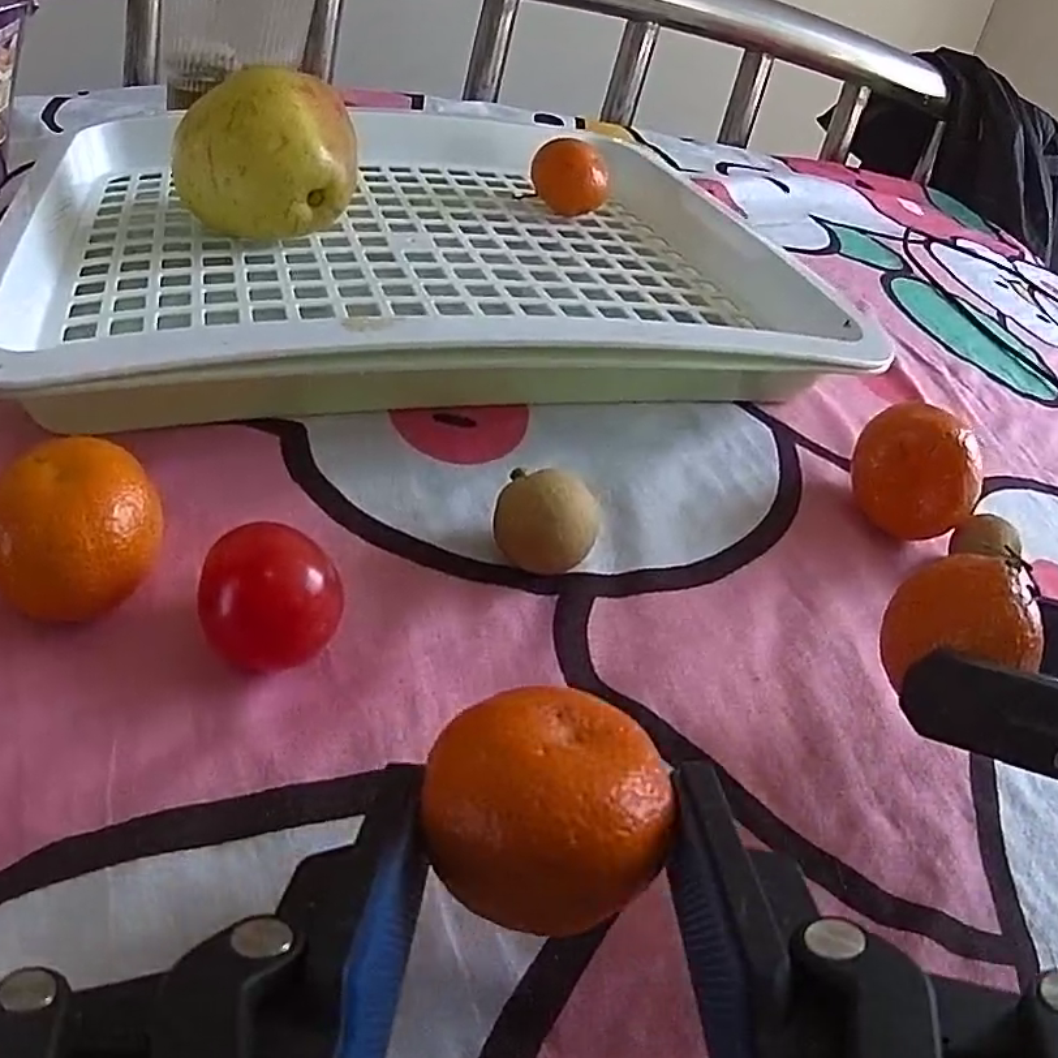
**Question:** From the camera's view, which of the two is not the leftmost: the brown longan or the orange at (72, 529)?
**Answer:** The brown longan

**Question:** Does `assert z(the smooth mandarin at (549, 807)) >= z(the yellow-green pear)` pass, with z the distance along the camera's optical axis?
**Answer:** No

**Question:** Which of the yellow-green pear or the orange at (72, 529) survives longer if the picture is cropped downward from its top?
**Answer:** The orange

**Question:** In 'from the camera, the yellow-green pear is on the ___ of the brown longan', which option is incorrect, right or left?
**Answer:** Right

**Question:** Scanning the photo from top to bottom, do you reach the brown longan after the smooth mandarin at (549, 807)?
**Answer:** No

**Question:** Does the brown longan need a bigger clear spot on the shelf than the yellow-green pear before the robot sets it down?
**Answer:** No

